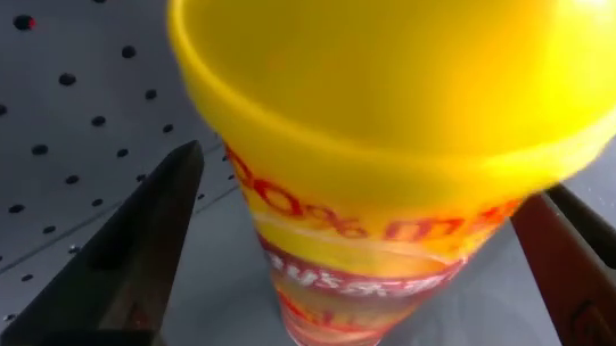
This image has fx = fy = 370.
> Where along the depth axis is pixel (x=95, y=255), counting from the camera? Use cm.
7.8 cm.
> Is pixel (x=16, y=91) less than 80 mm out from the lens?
No.
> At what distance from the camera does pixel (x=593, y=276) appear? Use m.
0.077 m.
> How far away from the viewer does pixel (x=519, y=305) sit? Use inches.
8.7 in.
